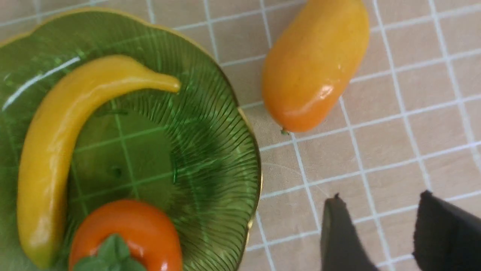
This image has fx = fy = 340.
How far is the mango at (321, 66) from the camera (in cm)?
27.9
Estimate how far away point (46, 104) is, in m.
0.260
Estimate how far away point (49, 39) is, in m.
0.279
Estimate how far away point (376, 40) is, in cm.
31.7
